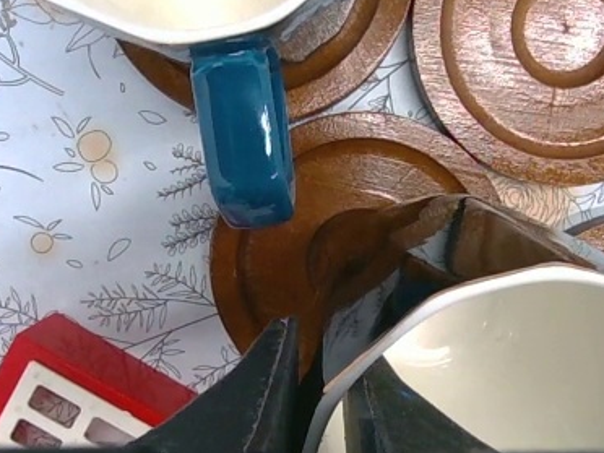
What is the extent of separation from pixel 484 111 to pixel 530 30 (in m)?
0.032

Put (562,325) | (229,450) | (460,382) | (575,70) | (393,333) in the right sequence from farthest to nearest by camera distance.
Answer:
1. (575,70)
2. (460,382)
3. (562,325)
4. (393,333)
5. (229,450)

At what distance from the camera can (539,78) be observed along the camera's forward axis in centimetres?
22.1

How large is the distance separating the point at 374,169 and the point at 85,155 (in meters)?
0.107

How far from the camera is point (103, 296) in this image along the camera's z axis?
0.245m

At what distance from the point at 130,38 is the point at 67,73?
0.431 ft

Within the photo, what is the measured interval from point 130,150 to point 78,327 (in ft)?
0.231

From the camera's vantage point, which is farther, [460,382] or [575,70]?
[575,70]

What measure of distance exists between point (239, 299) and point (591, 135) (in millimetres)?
138

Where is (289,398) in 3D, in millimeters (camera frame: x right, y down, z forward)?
(-2, 31, 112)

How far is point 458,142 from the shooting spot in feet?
0.732

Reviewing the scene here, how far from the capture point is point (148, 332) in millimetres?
246

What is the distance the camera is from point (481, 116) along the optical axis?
0.725 ft

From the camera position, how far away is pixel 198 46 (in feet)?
0.390

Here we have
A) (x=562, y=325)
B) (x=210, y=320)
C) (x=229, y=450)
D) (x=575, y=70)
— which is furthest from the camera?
(x=210, y=320)

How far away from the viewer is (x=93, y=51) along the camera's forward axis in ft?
0.774

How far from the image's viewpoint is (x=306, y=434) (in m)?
0.105

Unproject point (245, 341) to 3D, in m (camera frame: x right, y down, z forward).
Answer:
(-0.021, 0.043, 0.236)

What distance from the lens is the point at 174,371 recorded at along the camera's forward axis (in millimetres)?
247

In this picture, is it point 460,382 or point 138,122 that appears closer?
point 460,382

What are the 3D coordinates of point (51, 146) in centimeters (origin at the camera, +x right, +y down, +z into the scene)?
(-9.2, -2.9, 24.0)

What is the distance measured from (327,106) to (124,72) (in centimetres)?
7.5

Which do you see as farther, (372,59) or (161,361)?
(161,361)
